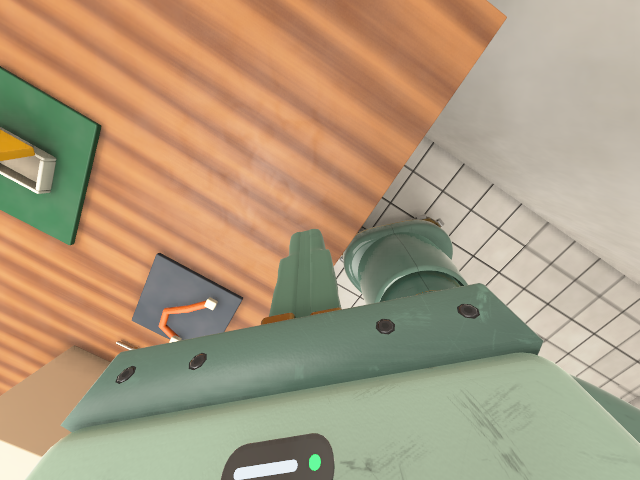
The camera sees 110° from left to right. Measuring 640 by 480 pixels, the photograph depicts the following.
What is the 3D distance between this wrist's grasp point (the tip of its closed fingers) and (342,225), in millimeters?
176

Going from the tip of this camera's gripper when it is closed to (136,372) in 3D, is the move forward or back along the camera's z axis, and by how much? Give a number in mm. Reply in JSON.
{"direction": "back", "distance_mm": 91}

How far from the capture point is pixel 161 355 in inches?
2.53

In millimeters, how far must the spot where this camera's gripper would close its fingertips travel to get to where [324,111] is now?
205

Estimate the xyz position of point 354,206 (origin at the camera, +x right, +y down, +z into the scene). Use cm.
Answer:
(4.8, -4.7, 31.2)

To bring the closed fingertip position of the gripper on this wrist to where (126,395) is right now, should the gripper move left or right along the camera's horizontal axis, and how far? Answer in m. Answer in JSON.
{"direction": "left", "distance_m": 0.040}

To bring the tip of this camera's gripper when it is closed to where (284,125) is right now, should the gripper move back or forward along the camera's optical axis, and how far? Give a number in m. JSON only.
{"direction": "forward", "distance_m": 0.133}

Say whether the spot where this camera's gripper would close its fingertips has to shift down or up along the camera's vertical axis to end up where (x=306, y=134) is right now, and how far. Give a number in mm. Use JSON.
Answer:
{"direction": "up", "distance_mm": 137}

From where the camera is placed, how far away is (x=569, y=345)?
1335 millimetres

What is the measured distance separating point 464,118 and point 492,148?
0.557ft

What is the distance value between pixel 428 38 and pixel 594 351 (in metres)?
2.067

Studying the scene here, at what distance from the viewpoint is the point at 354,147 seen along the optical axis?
0.289 metres

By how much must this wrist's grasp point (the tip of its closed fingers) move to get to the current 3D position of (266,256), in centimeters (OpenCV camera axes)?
(-7.5, 2.3, 19.3)

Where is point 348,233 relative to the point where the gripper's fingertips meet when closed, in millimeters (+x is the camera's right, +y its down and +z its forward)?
(49, -12, 173)

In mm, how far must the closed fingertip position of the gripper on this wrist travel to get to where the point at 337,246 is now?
183

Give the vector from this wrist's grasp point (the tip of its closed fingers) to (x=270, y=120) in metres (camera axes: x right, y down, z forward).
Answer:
(-0.055, -0.154, 0.133)

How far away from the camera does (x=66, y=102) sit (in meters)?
0.294

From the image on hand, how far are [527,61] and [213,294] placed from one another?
674 mm

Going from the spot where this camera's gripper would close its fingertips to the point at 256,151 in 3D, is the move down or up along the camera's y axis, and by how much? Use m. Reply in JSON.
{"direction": "up", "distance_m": 0.120}

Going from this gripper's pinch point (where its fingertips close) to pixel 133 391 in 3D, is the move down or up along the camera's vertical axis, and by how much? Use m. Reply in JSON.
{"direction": "down", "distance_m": 0.036}
